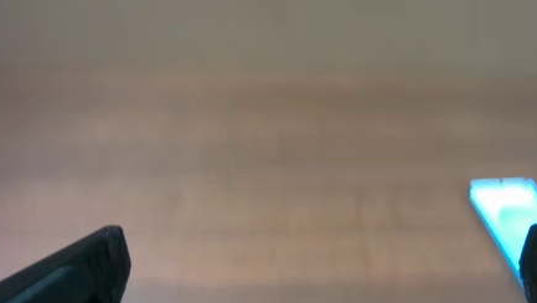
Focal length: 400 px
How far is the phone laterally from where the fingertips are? Roughly 180 mm to the right.
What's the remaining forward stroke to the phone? About 233 mm along the axis.
